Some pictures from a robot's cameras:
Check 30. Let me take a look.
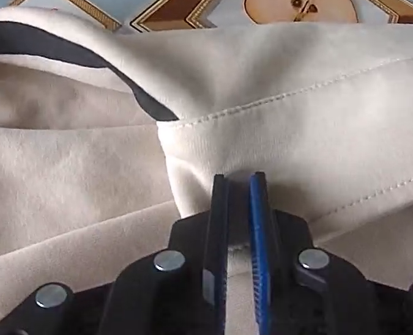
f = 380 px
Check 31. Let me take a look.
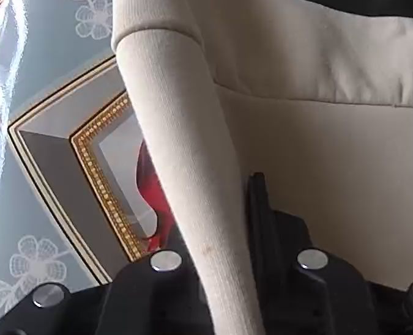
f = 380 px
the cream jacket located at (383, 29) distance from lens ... 15.3 centimeters
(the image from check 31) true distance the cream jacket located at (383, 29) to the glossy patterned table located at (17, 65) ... 17.0 centimeters
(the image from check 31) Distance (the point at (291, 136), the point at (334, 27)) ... 5.8 centimeters
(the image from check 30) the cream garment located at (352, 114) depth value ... 12.8 centimeters
